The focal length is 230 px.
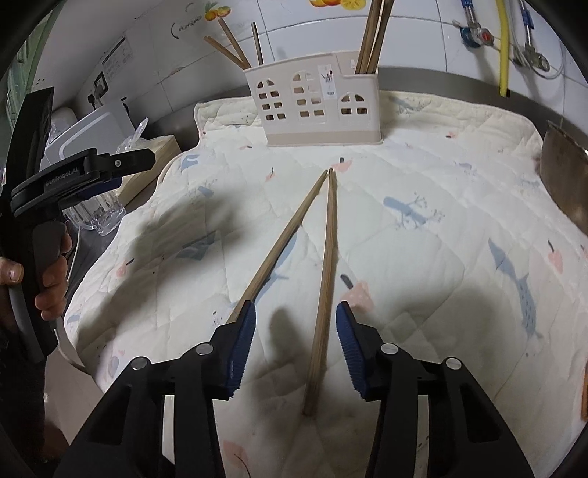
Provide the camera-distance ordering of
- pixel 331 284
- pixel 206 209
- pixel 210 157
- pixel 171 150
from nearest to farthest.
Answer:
pixel 331 284 < pixel 206 209 < pixel 210 157 < pixel 171 150

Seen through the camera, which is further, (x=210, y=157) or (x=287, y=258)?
(x=210, y=157)

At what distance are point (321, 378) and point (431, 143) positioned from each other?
0.34 m

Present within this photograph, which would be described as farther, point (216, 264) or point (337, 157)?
point (337, 157)

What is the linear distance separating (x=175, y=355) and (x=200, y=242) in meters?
0.12

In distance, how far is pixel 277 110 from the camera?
29.8cm

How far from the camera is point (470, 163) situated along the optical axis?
0.720ft

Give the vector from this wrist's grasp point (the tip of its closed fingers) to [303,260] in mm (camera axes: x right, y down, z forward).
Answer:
(7, -29, 45)

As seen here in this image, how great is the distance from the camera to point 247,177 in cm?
29.4

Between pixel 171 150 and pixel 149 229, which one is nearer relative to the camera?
pixel 149 229

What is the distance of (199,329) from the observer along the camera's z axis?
0.15 meters

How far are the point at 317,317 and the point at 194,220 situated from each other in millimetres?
193

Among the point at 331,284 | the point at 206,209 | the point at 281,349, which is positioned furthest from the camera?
the point at 206,209

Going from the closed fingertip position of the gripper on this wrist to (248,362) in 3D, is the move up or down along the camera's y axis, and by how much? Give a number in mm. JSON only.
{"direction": "down", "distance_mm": 33}

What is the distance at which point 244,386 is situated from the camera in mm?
117

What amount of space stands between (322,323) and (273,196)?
6.22 inches

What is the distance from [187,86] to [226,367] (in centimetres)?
61.4

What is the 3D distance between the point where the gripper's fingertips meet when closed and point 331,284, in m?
0.04

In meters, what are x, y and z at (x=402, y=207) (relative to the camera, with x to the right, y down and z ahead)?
(0.100, -0.039, 0.189)

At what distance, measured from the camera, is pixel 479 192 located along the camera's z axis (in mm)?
180

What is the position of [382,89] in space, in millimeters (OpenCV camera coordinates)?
(156, -284, 302)

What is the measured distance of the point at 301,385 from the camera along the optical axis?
11.1cm

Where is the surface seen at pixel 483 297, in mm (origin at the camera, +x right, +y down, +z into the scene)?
(131, 33, 112)

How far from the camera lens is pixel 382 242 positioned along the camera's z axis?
0.17 m

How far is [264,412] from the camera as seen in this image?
0.10 m

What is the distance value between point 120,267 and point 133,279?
0.05 meters

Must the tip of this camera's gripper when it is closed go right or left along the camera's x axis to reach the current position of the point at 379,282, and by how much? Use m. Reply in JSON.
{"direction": "right", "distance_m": 0.058}
